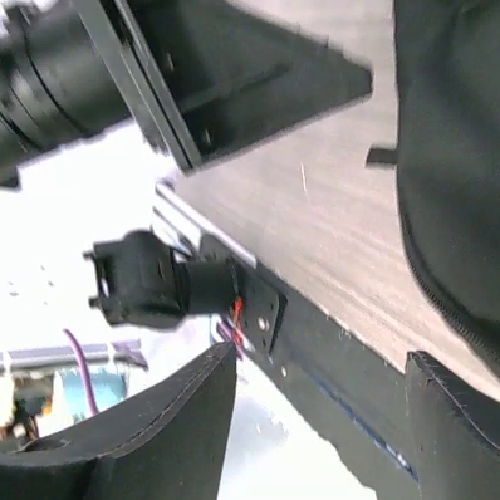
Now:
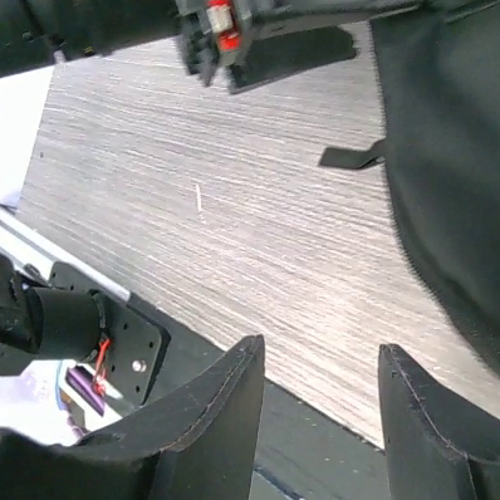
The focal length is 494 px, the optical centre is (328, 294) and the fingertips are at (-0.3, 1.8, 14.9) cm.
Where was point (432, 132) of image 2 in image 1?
[440, 132]
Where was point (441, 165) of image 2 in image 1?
[447, 167]
